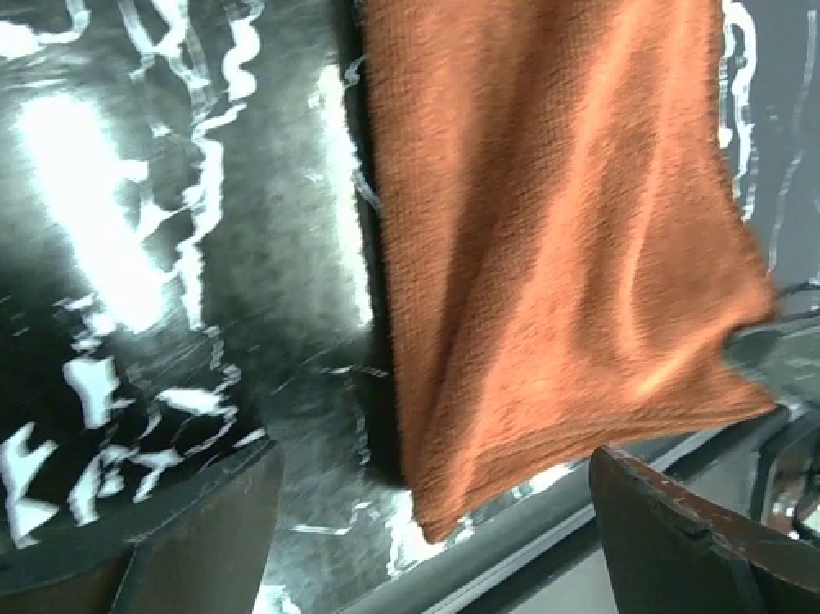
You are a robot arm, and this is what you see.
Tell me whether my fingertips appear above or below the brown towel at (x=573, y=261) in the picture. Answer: below
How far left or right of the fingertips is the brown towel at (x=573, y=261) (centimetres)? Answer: right by 3.8
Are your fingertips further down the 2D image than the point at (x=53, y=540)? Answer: no
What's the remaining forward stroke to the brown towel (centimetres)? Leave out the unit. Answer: 5.6
